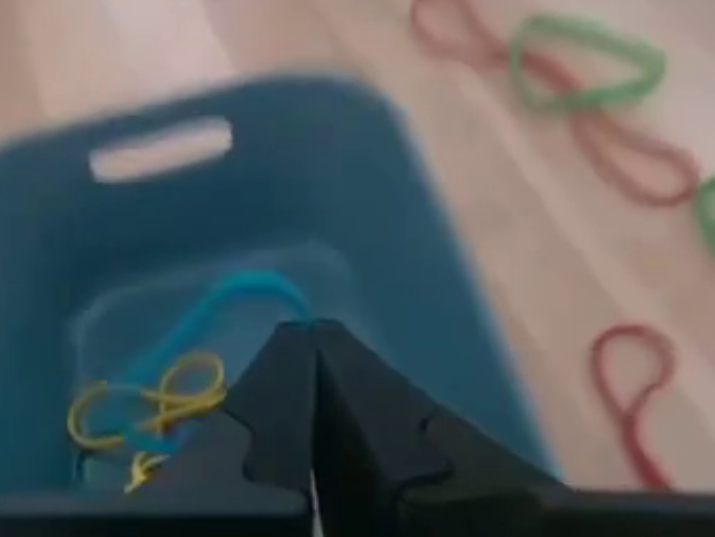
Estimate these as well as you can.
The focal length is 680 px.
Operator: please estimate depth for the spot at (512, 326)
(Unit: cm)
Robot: Roughly 25.3 centimetres.
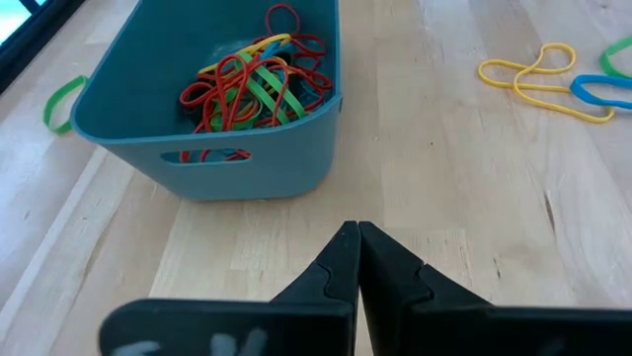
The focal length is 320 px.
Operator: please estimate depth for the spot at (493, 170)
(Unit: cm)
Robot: Roughly 21.0 centimetres.
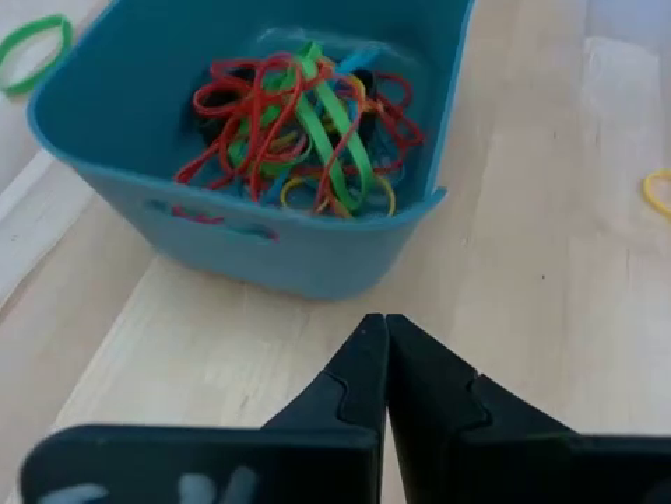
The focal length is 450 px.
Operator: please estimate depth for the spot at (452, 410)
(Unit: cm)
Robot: Roughly 6.2 centimetres.
